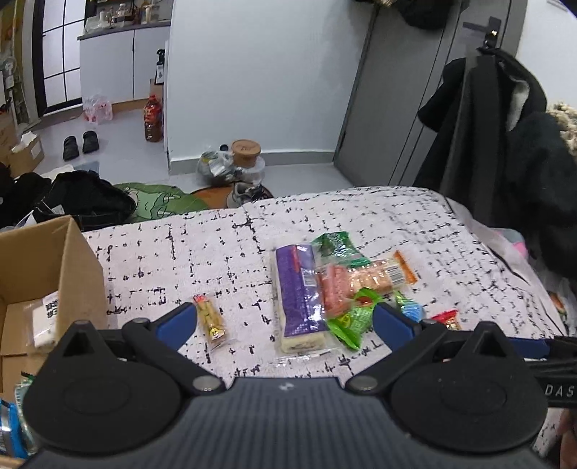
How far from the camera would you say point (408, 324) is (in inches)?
3.90

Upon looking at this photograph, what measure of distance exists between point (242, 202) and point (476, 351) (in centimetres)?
98.0

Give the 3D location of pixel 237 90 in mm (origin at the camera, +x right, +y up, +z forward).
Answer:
(-224, 693, 1082)

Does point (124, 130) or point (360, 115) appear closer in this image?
point (360, 115)

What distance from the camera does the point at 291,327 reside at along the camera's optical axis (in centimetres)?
23.2

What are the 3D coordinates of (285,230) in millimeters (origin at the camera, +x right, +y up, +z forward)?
(-1, 13, 341)

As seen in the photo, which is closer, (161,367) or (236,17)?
(161,367)

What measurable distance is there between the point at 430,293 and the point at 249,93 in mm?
1166

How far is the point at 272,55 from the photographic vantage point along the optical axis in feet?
3.301

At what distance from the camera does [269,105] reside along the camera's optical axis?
119.0 centimetres

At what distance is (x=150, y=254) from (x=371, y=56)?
1351 mm

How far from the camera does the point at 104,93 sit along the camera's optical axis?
1609 millimetres

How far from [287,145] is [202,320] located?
129.7 centimetres

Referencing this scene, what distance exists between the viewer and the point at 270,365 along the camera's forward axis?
0.734ft

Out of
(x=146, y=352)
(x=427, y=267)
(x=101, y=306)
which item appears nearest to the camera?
(x=146, y=352)

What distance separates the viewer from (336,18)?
92.4 cm

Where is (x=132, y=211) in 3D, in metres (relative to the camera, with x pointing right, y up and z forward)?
(-0.592, 0.113, 0.909)

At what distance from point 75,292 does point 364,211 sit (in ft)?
1.192

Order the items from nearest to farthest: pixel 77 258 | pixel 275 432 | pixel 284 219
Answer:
pixel 275 432
pixel 77 258
pixel 284 219

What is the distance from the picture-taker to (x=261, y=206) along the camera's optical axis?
379 mm

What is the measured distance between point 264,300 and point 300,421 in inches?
8.98

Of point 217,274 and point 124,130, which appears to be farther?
point 124,130

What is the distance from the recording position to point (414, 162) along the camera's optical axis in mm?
1022
